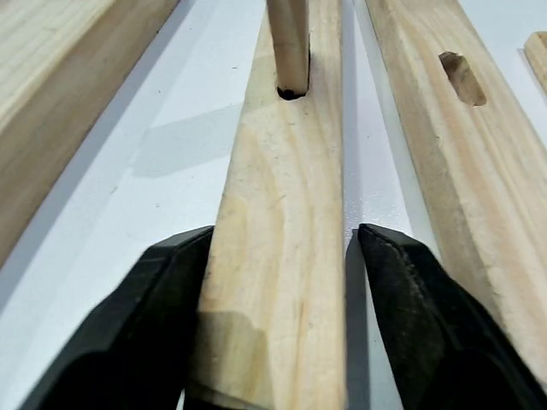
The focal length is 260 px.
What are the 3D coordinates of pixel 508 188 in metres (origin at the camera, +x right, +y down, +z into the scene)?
(0.078, -0.010, 0.088)

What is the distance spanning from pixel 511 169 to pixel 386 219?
0.045m

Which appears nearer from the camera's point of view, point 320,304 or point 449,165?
point 320,304

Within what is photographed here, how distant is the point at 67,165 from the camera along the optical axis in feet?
0.413

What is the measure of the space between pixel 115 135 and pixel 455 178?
0.153 m

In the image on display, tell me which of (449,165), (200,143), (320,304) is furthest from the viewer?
(200,143)

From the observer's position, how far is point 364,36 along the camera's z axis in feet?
0.525

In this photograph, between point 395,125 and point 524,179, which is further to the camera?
point 395,125

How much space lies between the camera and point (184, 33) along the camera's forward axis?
166 mm

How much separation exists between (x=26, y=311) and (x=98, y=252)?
32 mm

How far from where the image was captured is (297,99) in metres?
0.099

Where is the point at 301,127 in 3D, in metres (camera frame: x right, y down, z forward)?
(0.008, -0.033, 0.094)

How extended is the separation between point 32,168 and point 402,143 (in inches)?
6.61

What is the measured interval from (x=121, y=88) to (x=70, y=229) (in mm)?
87

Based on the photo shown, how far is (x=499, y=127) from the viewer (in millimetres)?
100

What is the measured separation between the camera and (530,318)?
2.76 inches

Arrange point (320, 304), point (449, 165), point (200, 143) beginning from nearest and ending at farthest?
point (320, 304), point (449, 165), point (200, 143)

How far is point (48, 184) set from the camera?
119 millimetres

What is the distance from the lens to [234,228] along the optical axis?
0.080m

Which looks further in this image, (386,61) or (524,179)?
(386,61)

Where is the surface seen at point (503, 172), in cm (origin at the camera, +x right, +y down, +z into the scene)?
(7.9, -1.6, 9.1)

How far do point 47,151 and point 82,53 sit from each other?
5.1cm

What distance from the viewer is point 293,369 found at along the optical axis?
0.201 ft
